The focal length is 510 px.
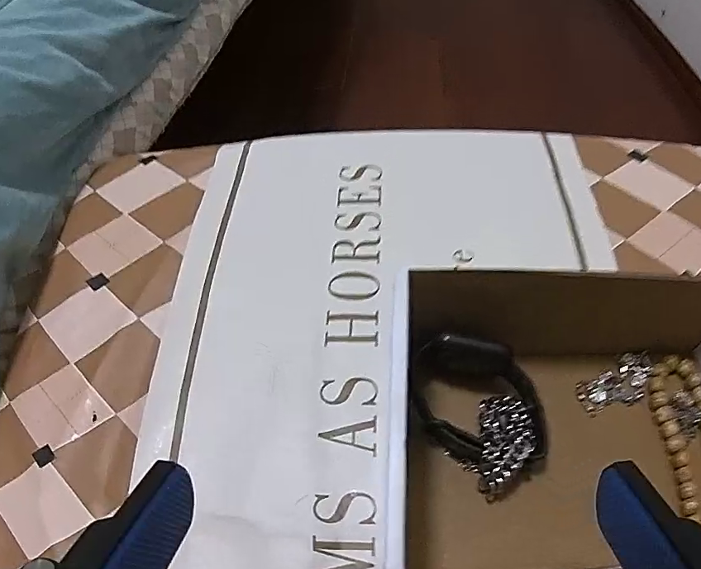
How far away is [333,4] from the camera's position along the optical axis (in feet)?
5.004

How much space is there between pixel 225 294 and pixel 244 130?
3.016ft

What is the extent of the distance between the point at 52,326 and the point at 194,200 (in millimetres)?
129

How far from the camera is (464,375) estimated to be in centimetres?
24.3

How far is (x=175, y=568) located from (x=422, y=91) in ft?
3.820

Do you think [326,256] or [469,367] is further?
[326,256]

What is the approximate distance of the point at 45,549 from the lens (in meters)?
0.202

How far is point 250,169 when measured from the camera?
13.90 inches

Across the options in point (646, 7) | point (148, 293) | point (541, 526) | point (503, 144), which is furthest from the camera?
point (646, 7)

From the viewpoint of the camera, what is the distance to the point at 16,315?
11.44 inches

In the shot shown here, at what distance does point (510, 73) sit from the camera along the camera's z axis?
120.3 centimetres

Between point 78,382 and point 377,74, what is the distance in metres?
1.146

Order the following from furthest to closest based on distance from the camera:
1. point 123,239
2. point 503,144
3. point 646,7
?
1. point 646,7
2. point 503,144
3. point 123,239

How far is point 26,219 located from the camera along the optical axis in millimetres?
293

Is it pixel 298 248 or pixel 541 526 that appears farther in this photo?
pixel 298 248

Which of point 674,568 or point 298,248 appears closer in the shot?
point 674,568

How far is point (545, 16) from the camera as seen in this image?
4.710 ft

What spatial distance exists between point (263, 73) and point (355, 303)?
117.3 centimetres

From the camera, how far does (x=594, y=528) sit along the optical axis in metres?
0.192

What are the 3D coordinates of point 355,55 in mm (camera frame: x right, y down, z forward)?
(4, -625, 1287)

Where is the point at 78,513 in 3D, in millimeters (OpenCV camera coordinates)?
(-143, 114, 215)

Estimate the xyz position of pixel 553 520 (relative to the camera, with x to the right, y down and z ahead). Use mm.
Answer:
(90, 106, 197)

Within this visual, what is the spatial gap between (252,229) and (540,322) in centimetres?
18.4
